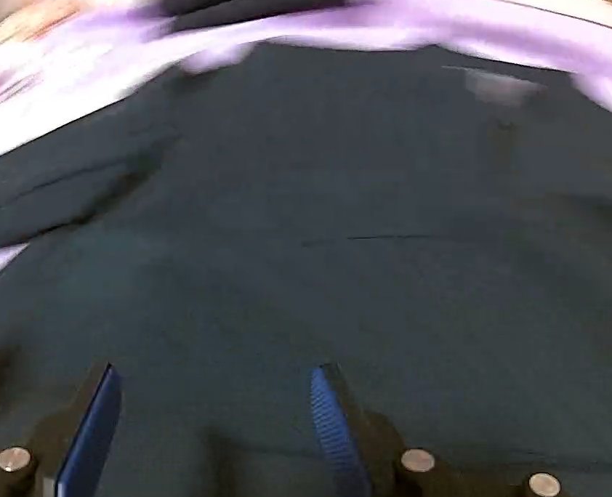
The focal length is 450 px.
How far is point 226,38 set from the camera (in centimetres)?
53.1

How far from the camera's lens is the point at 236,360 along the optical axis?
0.739 feet

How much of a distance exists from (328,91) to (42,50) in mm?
530

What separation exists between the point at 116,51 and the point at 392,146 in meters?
0.473

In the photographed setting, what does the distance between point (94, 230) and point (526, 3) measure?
0.523 meters

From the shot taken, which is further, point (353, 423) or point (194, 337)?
point (194, 337)

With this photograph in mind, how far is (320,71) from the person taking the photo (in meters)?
0.406

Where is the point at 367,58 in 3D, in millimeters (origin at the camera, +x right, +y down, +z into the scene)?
(69, -193, 425)

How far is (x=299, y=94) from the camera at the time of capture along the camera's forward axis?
378mm

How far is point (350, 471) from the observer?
0.084 meters

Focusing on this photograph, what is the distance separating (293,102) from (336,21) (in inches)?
8.14

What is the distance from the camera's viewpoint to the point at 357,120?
0.353 metres

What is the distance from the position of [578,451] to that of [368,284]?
0.148 m

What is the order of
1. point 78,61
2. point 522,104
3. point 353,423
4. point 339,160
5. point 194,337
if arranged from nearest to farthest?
point 353,423 < point 194,337 < point 339,160 < point 522,104 < point 78,61

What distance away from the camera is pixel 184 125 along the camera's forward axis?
1.160 feet

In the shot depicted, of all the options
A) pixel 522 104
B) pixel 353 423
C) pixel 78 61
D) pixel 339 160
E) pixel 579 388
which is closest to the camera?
pixel 353 423

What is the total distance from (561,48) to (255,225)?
40.3cm

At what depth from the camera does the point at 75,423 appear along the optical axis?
0.264ft

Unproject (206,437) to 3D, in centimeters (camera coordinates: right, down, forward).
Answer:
(-4.5, 9.0, 19.5)

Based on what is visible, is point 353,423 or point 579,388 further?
point 579,388

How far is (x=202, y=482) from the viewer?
17.7cm

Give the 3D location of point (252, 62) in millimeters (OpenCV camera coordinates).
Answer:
(-48, -187, 419)

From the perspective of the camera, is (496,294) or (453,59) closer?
(496,294)
